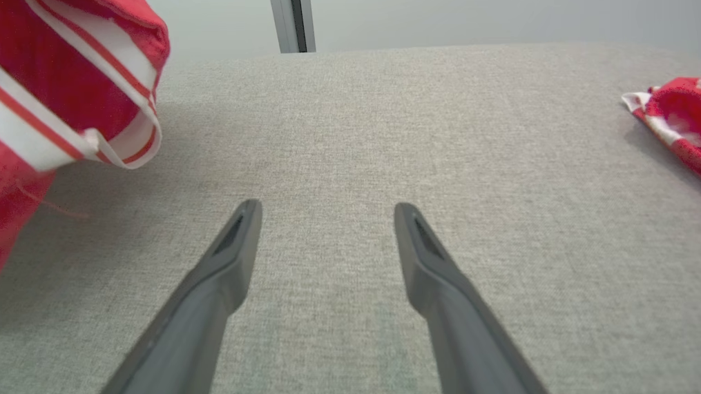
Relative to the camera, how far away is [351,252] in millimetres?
157

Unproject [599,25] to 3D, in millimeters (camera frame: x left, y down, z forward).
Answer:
(-426, -295, 584)

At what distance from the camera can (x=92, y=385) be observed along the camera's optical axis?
12.2cm

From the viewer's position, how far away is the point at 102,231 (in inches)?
6.81

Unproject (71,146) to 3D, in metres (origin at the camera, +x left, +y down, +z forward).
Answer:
(0.092, -0.017, 0.105)

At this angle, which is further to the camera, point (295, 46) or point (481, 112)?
point (295, 46)

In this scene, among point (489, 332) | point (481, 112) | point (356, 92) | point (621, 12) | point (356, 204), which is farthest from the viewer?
point (621, 12)

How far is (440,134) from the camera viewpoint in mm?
218

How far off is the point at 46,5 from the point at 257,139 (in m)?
0.127

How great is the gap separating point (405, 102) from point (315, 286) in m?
0.160

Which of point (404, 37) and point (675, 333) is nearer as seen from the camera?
point (675, 333)

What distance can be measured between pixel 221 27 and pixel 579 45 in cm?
56.9

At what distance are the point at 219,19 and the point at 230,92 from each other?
42.5 cm

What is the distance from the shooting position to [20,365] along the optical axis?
12.7cm

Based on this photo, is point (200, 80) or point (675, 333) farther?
point (200, 80)

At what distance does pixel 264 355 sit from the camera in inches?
5.05

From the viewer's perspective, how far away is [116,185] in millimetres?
199

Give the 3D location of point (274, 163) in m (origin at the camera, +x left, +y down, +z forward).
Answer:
(0.046, -0.021, 0.205)

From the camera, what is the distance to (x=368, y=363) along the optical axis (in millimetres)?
125

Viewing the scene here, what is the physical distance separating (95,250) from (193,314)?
0.457 ft

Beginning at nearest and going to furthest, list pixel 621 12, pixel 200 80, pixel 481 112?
pixel 481 112, pixel 200 80, pixel 621 12

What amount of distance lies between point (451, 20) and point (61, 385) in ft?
2.221

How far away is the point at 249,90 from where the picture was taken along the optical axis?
0.933ft
